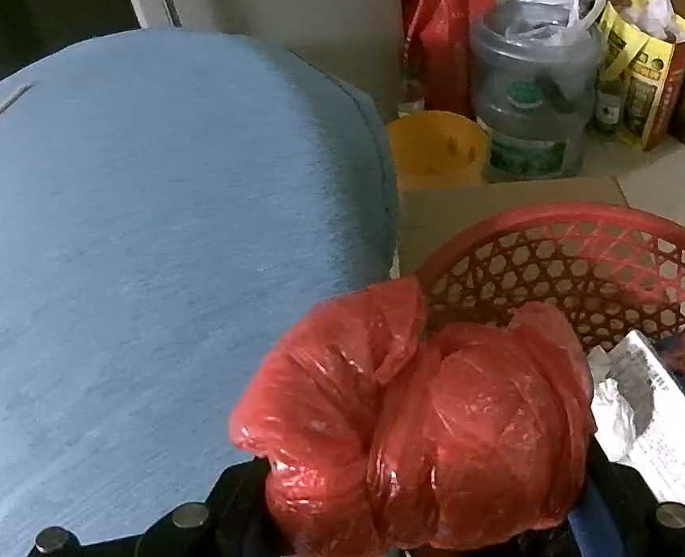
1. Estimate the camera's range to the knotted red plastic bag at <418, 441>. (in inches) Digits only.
3.3
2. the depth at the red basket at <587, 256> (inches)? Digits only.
10.9
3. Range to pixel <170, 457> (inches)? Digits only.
6.7
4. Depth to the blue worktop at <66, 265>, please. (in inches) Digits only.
9.8
